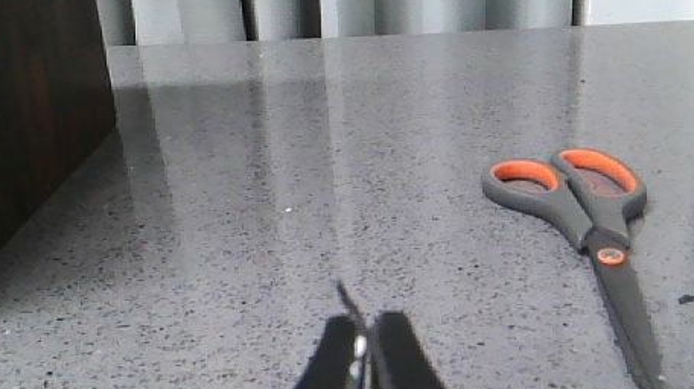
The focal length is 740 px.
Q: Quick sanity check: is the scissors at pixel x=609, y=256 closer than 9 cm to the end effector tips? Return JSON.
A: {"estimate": false}
